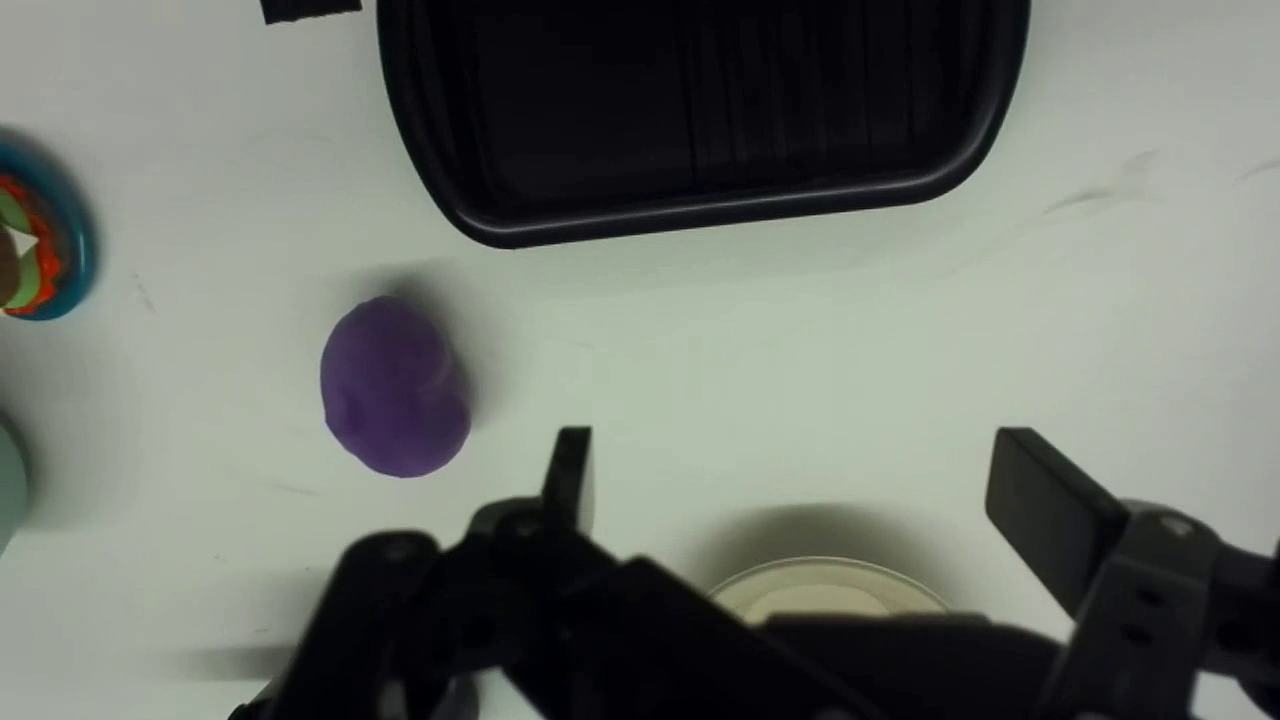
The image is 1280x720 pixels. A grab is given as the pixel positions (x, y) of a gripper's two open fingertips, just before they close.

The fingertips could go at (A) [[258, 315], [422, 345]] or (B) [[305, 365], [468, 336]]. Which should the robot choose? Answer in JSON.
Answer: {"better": "B", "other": "finger_hits_object"}

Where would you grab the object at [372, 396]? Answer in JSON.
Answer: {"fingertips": [[314, 373], [479, 408]]}

